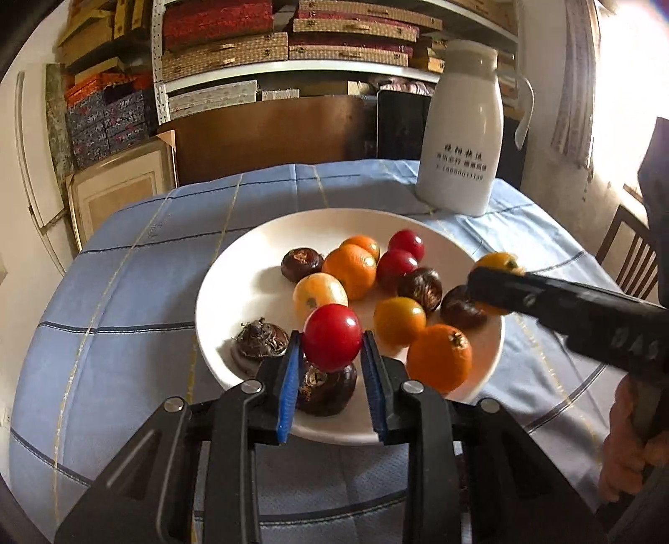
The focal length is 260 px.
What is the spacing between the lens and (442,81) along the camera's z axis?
0.952 ft

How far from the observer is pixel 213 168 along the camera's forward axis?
3.086 ft

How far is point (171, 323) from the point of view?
211 mm

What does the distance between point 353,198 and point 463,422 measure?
1.275 ft

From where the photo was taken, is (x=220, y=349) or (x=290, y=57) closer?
(x=220, y=349)

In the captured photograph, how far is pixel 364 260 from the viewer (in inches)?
8.14

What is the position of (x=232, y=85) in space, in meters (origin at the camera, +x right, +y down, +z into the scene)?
(-0.413, -0.794, 0.800)

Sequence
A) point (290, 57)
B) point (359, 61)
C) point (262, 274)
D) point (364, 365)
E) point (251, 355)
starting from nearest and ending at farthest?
point (364, 365), point (251, 355), point (262, 274), point (290, 57), point (359, 61)

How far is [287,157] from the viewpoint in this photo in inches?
39.54

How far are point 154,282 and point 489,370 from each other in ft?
1.111

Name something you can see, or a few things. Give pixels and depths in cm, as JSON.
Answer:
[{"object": "white plate", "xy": [218, 293], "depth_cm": 20.4}, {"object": "small red fruit", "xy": [333, 337], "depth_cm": 10.7}]

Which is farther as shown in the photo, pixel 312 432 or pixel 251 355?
pixel 251 355

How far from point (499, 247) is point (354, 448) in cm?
32.4

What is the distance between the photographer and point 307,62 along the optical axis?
2.569 feet

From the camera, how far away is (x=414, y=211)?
383 mm

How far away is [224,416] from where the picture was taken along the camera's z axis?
63mm

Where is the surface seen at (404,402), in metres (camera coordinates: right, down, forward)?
(0.024, 0.041, 0.073)
